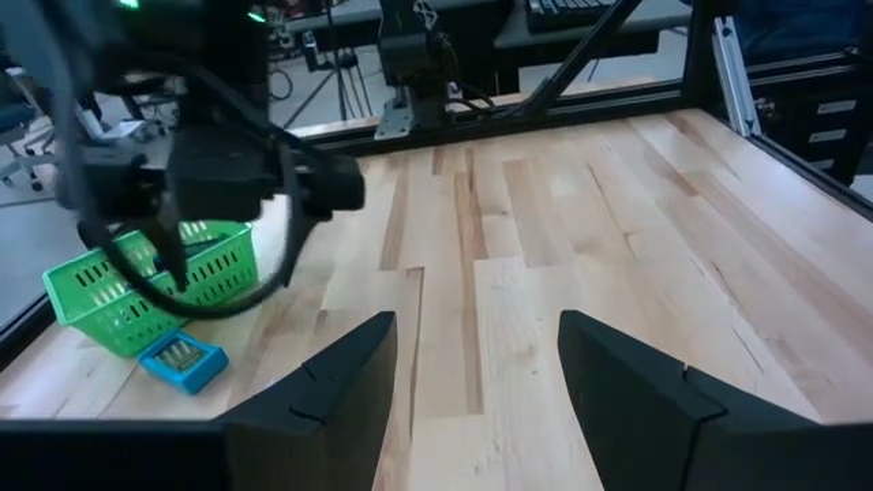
What's the horizontal offset of the green basket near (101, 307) from the tool tip in this view?
A. left: 26 cm
B. right: 26 cm
A
If the end effector travels 40 cm straight along where it's pointed, does it stop short of the green basket?
A. No
B. Yes
A
